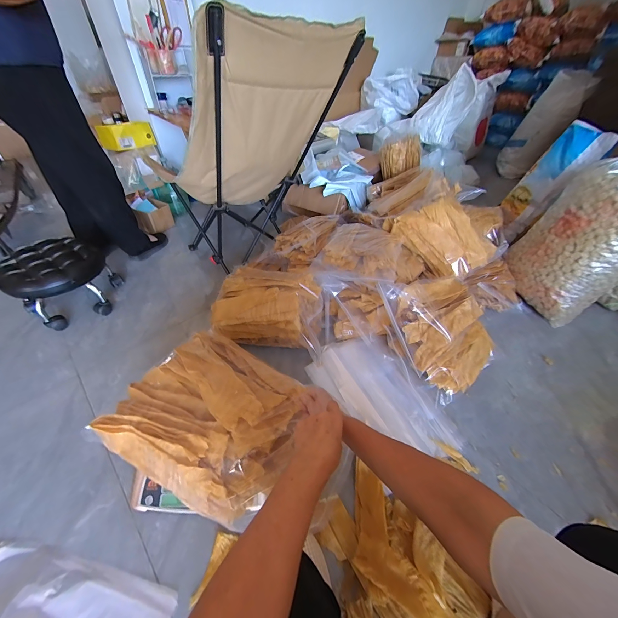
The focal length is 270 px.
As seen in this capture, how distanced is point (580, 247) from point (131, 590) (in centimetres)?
160.5

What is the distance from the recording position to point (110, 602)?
1.826ft

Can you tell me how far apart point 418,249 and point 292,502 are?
1.113m

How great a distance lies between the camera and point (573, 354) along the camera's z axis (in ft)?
3.372

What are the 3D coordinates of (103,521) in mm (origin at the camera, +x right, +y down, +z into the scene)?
(-484, 500, 645)

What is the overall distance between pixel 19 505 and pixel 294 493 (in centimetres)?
79.4

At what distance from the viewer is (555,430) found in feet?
2.697

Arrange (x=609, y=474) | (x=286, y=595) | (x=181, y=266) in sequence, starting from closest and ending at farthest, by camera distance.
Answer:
(x=286, y=595), (x=609, y=474), (x=181, y=266)

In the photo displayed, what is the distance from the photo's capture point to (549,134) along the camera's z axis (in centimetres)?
193.6

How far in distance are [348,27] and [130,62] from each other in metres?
1.236

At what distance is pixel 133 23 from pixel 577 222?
201.1 centimetres

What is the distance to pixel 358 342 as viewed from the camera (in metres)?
1.002

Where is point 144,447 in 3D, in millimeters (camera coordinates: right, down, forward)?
(-334, 281, 557)

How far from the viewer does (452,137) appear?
212.3 cm

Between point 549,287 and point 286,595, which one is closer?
point 286,595

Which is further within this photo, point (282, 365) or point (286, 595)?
point (282, 365)

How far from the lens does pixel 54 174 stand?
1.032 m

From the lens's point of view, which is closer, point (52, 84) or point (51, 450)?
point (51, 450)

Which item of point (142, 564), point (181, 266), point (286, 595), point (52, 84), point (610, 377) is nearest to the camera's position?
point (286, 595)

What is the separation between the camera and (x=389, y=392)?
2.916ft

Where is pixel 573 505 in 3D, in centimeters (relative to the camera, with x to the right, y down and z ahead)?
(67.9, 50.4, 70.3)

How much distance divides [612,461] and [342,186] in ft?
4.701

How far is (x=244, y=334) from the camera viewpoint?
3.052 ft
